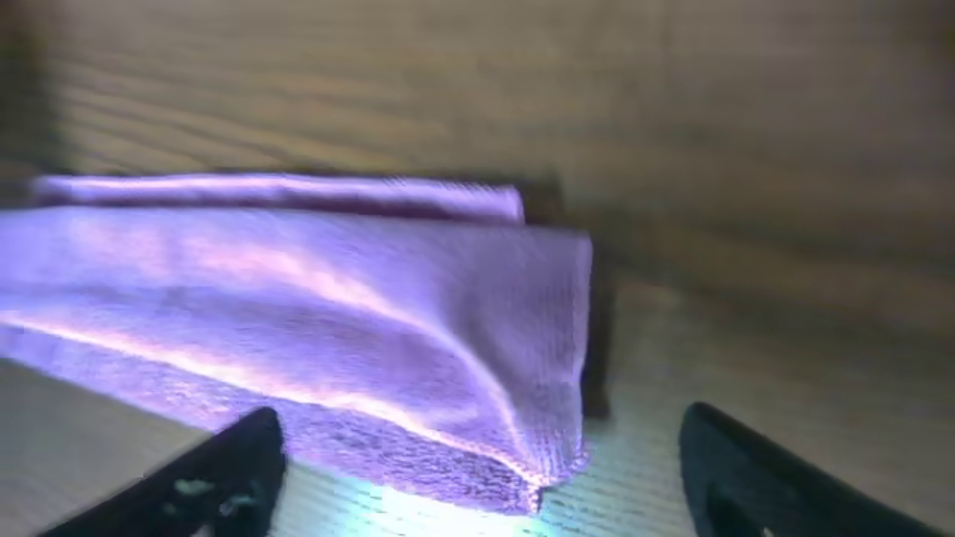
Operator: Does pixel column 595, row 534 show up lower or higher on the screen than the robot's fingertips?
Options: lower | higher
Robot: lower
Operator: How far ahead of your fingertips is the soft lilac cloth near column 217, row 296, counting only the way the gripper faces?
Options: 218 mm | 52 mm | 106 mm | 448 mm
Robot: 106 mm
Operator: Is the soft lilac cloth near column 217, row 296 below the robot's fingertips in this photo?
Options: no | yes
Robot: no
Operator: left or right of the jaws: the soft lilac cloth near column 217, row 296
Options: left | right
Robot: left
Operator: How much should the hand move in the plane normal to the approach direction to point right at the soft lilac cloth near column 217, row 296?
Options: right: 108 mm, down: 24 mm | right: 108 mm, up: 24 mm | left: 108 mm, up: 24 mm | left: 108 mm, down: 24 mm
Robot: left: 108 mm, down: 24 mm
